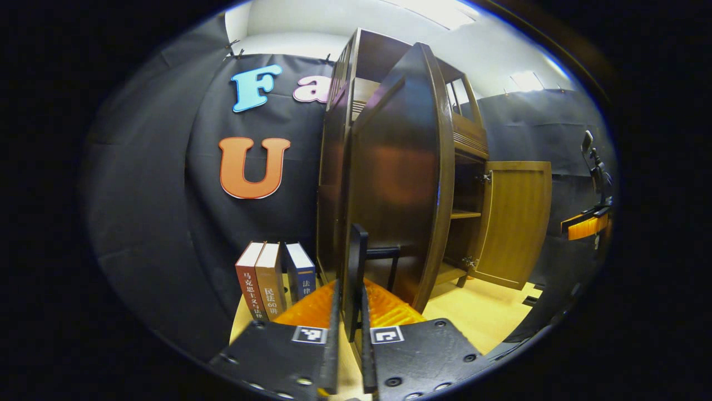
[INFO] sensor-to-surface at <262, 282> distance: 276 millimeters
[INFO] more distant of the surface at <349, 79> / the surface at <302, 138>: the surface at <302, 138>
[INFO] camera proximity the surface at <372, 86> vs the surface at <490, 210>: the surface at <372, 86>
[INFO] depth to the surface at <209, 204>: 565 millimeters
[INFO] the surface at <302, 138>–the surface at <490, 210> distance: 814 millimeters
